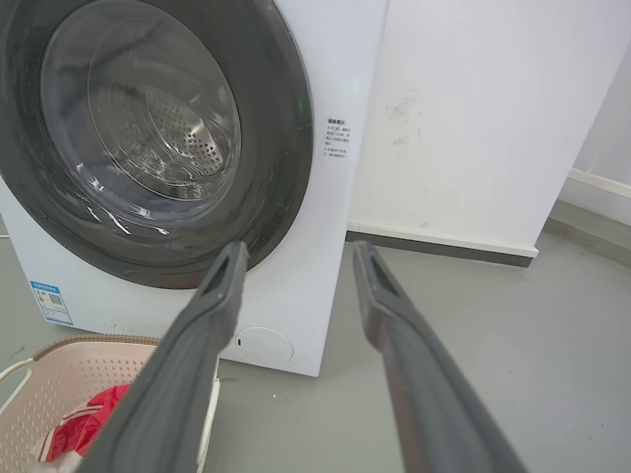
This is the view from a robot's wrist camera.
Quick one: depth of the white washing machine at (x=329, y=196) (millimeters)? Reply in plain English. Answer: The white washing machine at (x=329, y=196) is at a depth of 451 mm.
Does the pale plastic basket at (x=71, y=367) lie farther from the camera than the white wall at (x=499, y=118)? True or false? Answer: false
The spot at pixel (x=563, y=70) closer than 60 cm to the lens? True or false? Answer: false
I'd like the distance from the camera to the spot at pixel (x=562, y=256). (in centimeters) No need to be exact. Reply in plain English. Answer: The estimated depth of the spot at pixel (x=562, y=256) from the camera is 124 cm.
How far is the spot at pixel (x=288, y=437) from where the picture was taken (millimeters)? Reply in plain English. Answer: The spot at pixel (x=288, y=437) appears at a camera distance of 576 mm.
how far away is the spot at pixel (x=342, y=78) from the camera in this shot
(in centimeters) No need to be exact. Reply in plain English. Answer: The camera sees the spot at pixel (x=342, y=78) at a depth of 38 cm.
